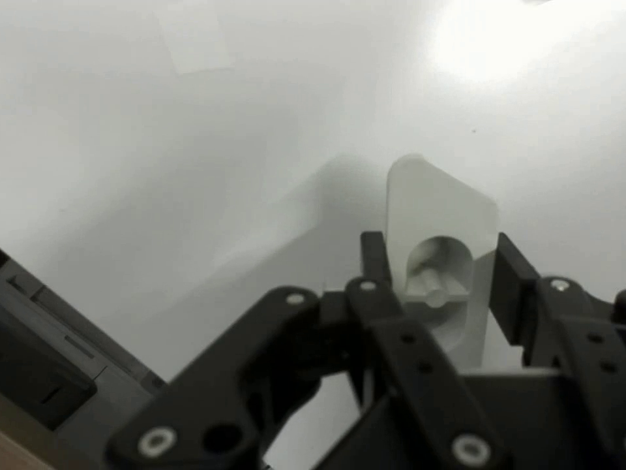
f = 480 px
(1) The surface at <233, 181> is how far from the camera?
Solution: 183 mm
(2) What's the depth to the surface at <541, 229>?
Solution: 187 mm
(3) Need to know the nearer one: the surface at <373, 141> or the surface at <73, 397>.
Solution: the surface at <373, 141>
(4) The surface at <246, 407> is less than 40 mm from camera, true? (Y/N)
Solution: N
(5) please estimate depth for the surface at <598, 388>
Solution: 77 mm
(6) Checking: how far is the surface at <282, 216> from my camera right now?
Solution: 187 mm
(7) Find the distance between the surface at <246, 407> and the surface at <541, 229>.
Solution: 147 mm
